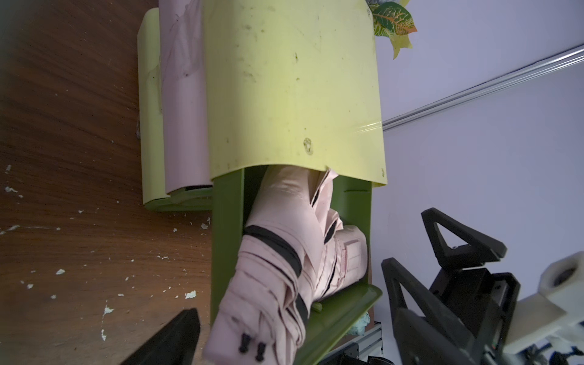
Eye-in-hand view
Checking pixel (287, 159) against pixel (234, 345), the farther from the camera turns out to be pixel (287, 159).
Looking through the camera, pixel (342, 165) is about 6.0in away.
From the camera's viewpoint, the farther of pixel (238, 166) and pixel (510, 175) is pixel (510, 175).
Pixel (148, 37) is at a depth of 8.7in.
